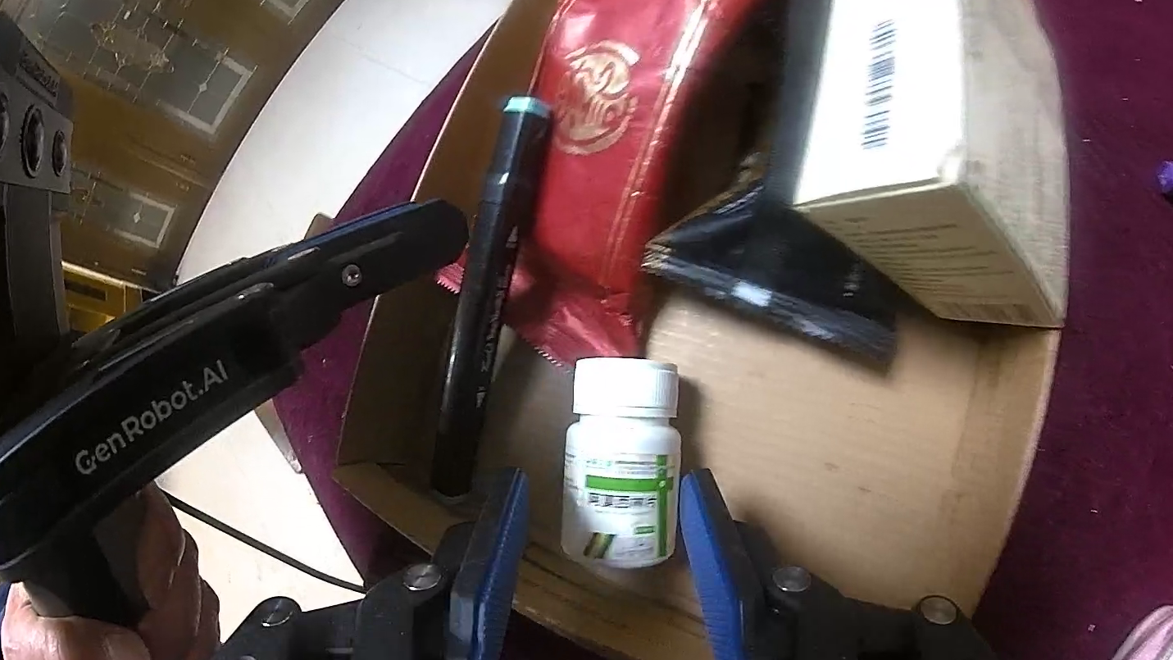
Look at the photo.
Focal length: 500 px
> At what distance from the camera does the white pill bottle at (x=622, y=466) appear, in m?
Roughly 0.126 m.
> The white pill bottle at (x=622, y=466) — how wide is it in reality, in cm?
Roughly 3.2 cm.
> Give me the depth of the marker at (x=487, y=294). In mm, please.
Roughly 158 mm.
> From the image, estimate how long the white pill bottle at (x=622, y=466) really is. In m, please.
Roughly 0.056 m.
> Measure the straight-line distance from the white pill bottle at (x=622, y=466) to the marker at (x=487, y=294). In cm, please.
Roughly 7.1 cm.
